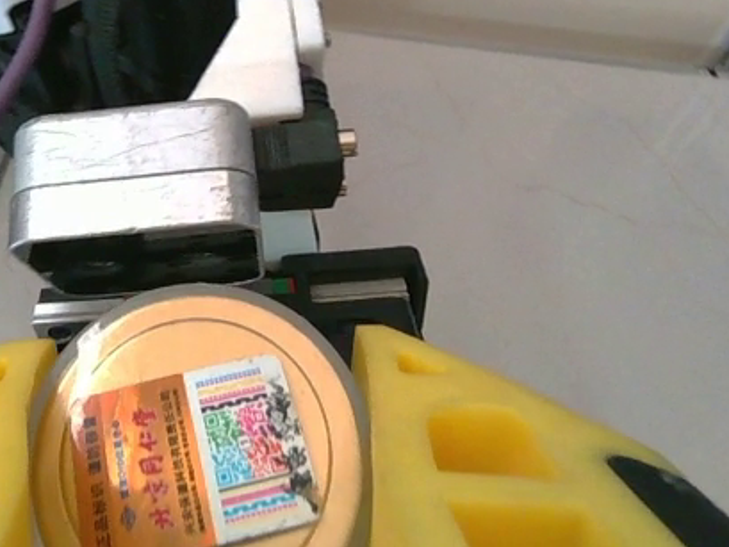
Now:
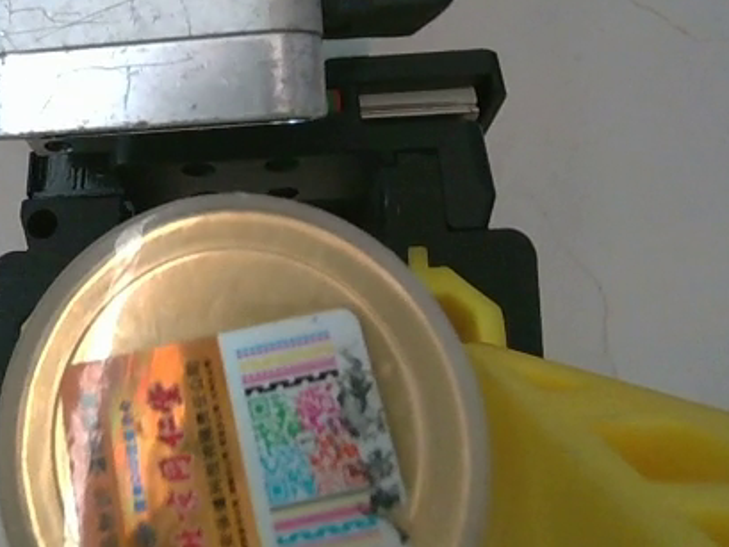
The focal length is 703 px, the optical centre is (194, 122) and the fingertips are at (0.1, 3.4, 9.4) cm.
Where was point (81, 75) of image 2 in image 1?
[91, 199]
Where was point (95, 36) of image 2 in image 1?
[103, 174]
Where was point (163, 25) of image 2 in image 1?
[148, 166]
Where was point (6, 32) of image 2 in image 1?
[44, 172]
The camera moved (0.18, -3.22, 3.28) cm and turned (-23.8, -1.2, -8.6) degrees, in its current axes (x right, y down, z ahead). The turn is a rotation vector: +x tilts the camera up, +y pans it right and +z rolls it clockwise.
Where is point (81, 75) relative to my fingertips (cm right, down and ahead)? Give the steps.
In image 1: (91, 199)
Lens distortion: small
Corrected for the turn = (91, 199) rotated by (23.8, 1.2, 8.6) degrees = (114, -115)
Parallax in y = -115 - 75 = -190 px
Pixels from centre = -115 - 122 = -237 px
Depth = (focal length * move down - pixels from centre * move ahead) / parallax = (703 * (-3.22) - (-237) * 3.28) / (-190) = (-2263.66 - (-777.36)) / (-190) = -1486.3 / (-190) = 7.8 cm
Right of the camera = (x - centre x) * depth / focal length = (81 - 194) * 7.8 / 703 = -1.3 cm
Down from the camera = (y - centre y) * depth / focal length = (75 - 122) * 7.8 / 703 = -0.5 cm
Offset = (right, down, depth) - fingertips = (-1.3, -0.5, 7.8) - (0.1, 3.4, 9.4) = (-1.4, -3.9, -1.6) cm
Between the fingers? no
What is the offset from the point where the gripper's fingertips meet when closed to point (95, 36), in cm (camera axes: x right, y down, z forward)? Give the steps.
In image 1: (103, 174)
Lens distortion: small
Corrected for the turn = (103, 174) rotated by (23.8, 1.2, 8.6) degrees = (129, -141)
Parallax in y = -141 - 36 = -177 px
Pixels from centre = -141 - 122 = -263 px
Depth = (focal length * move down - pixels from centre * move ahead) / parallax = (703 * (-3.22) - (-263) * 3.28) / (-177) = (-2263.66 - (-862.64)) / (-177) = -1401.02 / (-177) = 7.9 cm
Right of the camera = (x - centre x) * depth / focal length = (95 - 194) * 7.9 / 703 = -1.1 cm
Down from the camera = (y - centre y) * depth / focal length = (36 - 122) * 7.9 / 703 = -1.0 cm
Offset = (right, down, depth) - fingertips = (-1.1, -1.0, 7.9) - (0.1, 3.4, 9.4) = (-1.2, -4.4, -1.5) cm
Between the fingers? no
